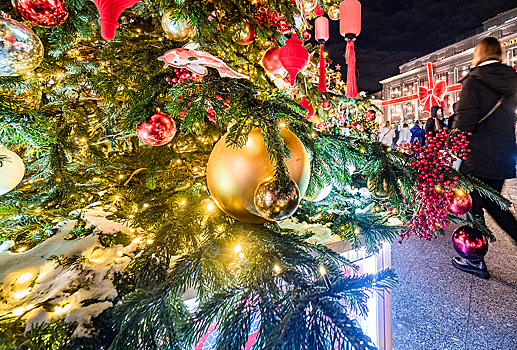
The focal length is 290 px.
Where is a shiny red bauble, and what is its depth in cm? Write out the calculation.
Pixel: (293, 57)
Edges: (293, 85), (294, 34)
Apparent span = √((294 - 293)² + (85 - 34)²) = 51 px
Physical span ≈ 18.1 cm
Depth = focal length × physical span / apparent span = 290 × 18.1 / 51 = 102.9 cm
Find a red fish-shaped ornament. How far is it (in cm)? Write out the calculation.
Pixel: (197, 61)
Edges: (158, 57), (248, 77)
Apparent span = √((248 - 158)² + (77 - 57)²) = 92 px
Physical span ≈ 19.4 cm
Depth = focal length × physical span / apparent span = 290 × 19.4 / 92 = 61.2 cm
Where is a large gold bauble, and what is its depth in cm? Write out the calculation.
Pixel: (251, 173)
Edges: (210, 191), (304, 148)
Apparent span = √((304 - 210)² + (191 - 148)²) = 103 px
Physical span ≈ 20.6 cm
Depth = focal length × physical span / apparent span = 290 × 20.6 / 103 = 58.0 cm
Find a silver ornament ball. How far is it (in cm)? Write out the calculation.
Pixel: (276, 200)
Edges: (254, 198), (299, 202)
Apparent span = √((299 - 254)² + (202 - 198)²) = 45 px
Physical span ≈ 7.7 cm
Depth = focal length × physical span / apparent span = 290 × 7.7 / 45 = 49.6 cm
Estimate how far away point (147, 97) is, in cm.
78.5
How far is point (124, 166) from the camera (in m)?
1.053
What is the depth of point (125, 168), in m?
1.055
